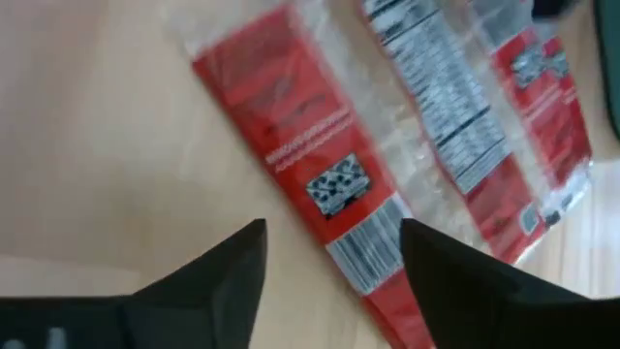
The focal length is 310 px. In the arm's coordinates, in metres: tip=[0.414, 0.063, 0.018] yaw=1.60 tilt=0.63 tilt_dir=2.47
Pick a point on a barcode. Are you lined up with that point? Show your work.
Barcode: pixel (364, 252)
Where the gripper would land if it went straight down: (309, 226)
Offset right in the image ≈ 0.028 m
Offset up in the image ≈ -0.013 m
Image right, in the arm's axes = (cos(yaw), sin(yaw)) = (cos(1.60), sin(1.60)) = (-0.029, 1.000)
Image up, in the arm's axes = (-sin(yaw), cos(yaw)) = (-1.000, -0.029)
Move = offset right × image right + offset up × image up = 0.028 × (-0.029, 1.000) + (-0.013) × (-1.000, -0.029) = (0.012, 0.028) m
New position = tip + move = (0.414, 0.063) + (0.012, 0.028) = (0.426, 0.091) m
Length of the move = √(0.012² + 0.028²) = 0.030 m
Lined up (within 0.02 m)? 0.030 ≥ 0.02, so no
